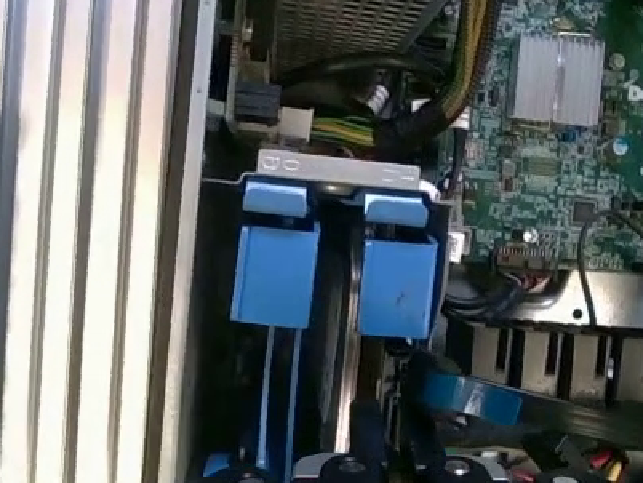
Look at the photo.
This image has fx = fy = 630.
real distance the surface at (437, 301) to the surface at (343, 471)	3.0 inches
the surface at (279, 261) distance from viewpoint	6.7 inches
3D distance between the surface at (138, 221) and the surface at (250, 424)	6.1 inches
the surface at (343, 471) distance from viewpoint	4.3 inches
